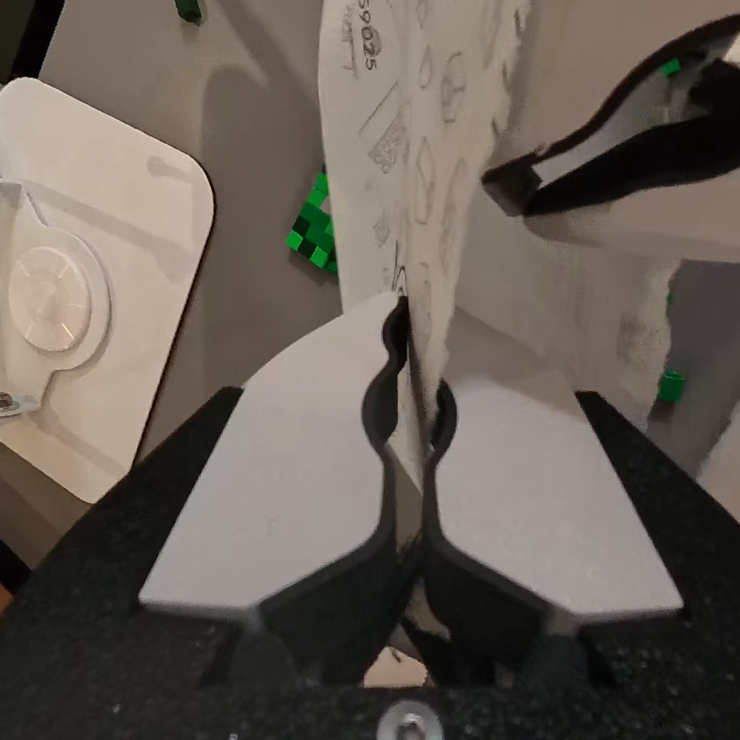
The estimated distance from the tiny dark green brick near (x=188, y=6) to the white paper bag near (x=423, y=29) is 24 cm.
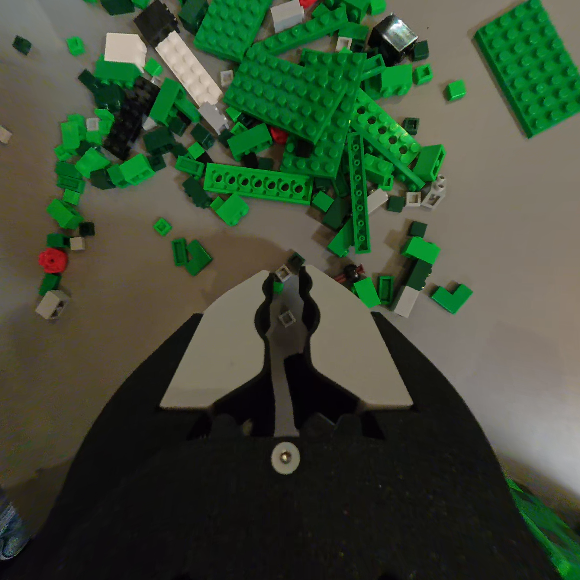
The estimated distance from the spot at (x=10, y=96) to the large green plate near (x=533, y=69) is 31 cm.
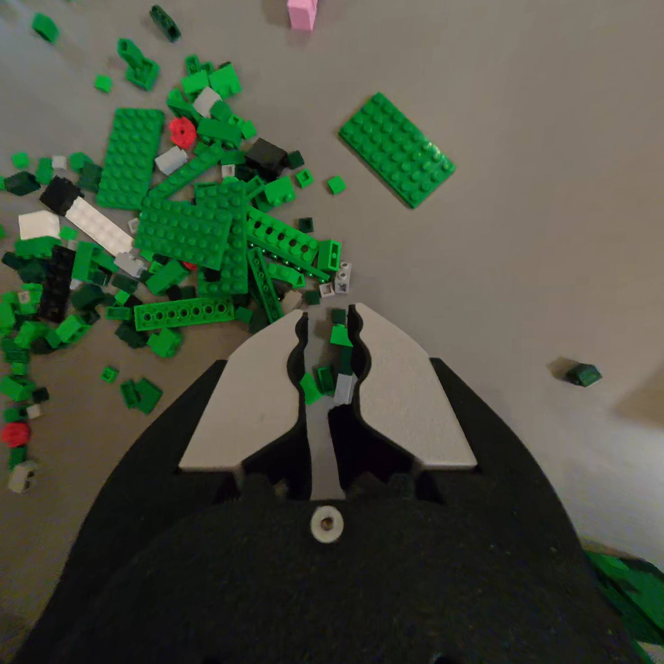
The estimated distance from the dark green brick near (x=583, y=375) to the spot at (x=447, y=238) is 10 cm.
